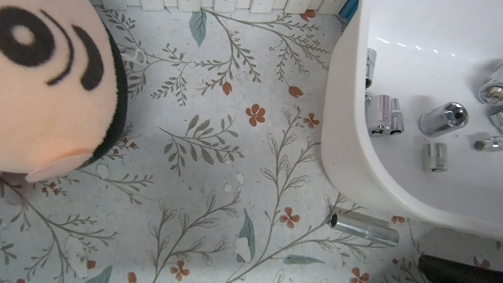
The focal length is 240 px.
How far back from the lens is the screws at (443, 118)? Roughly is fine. About 7 in from the camera.
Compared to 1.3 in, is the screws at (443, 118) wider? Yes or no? No.
